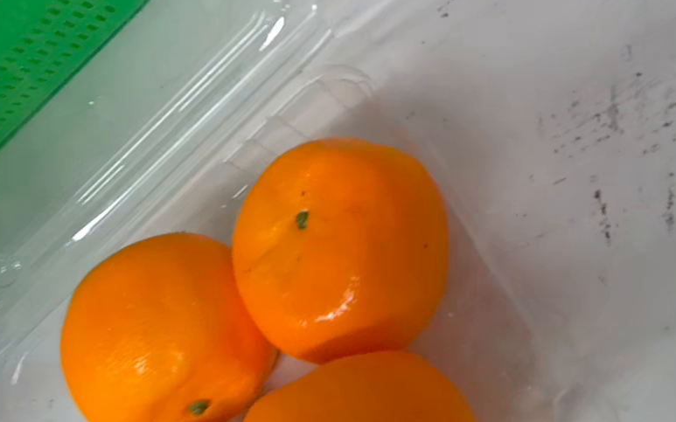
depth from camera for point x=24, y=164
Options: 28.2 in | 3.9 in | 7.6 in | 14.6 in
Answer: 14.6 in
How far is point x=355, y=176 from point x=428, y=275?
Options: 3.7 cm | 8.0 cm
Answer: 3.7 cm
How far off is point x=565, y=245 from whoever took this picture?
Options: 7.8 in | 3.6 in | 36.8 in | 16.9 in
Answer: 7.8 in
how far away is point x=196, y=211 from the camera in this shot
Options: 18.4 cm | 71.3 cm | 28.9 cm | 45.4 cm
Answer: 28.9 cm
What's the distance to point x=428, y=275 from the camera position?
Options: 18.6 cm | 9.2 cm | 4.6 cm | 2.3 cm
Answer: 18.6 cm
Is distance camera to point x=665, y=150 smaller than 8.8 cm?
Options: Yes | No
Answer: No
